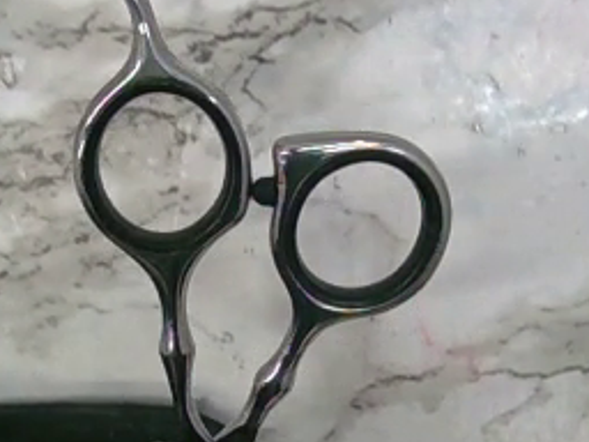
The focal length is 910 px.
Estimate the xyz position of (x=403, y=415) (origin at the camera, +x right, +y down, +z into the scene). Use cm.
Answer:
(2.3, 4.1, 18.6)

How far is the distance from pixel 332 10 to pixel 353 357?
69 mm

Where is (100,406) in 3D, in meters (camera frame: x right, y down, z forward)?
(-0.042, 0.040, 0.190)

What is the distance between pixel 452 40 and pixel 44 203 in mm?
89

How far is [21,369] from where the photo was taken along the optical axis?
0.628ft

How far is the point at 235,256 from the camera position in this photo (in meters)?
0.19

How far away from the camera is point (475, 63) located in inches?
7.21

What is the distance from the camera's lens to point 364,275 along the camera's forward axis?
7.31 inches

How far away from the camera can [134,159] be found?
0.19m

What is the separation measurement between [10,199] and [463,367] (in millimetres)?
101

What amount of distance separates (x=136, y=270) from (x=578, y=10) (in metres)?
0.10

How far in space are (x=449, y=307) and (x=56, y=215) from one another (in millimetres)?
84

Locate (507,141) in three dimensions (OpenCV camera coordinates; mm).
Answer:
(42, -15, 183)

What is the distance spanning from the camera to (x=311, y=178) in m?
0.13

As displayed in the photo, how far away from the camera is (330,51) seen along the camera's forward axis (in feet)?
0.61

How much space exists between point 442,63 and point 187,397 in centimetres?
8.4

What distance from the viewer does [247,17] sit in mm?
186

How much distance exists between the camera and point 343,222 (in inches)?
7.31
